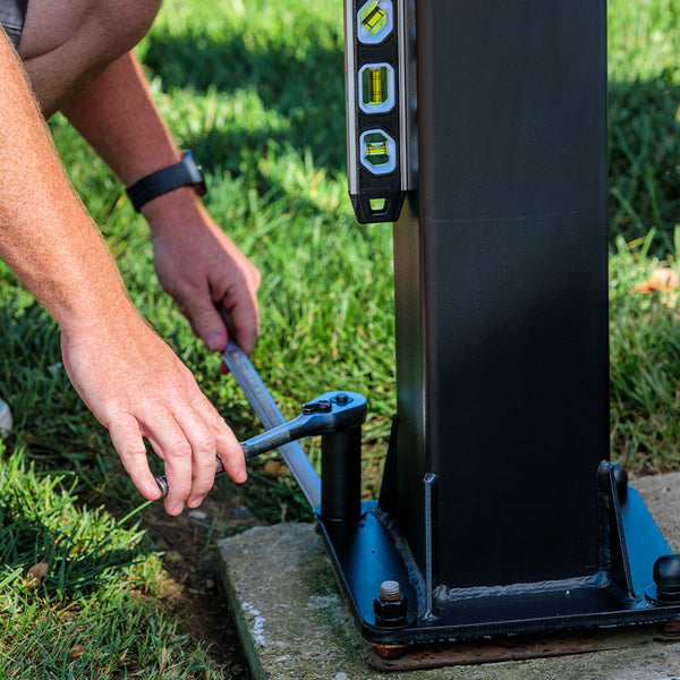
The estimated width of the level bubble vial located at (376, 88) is 0.03 m.
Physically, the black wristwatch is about 0.08 m in length.
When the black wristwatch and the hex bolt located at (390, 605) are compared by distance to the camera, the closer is the hex bolt.
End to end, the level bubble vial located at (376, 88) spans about 0.04 m.
